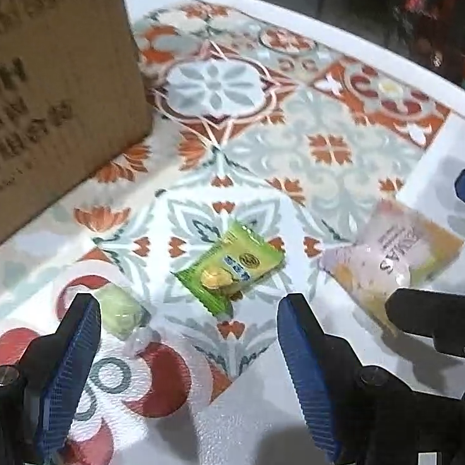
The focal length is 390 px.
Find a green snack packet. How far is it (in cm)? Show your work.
Location: (241, 259)
Edges: (212, 246), (248, 285)
Size in pixels = √((248 - 212)² + (285 - 246)²) = 53 px
Actual size ≈ 2.5 cm
Depth = focal length · actual size / size in pixels = 390 · 2.5 / 53 = 18.4 cm
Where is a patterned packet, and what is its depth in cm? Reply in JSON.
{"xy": [402, 247], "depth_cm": 14.9}
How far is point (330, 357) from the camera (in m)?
0.084
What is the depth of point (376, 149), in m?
0.222
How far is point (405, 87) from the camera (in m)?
0.257
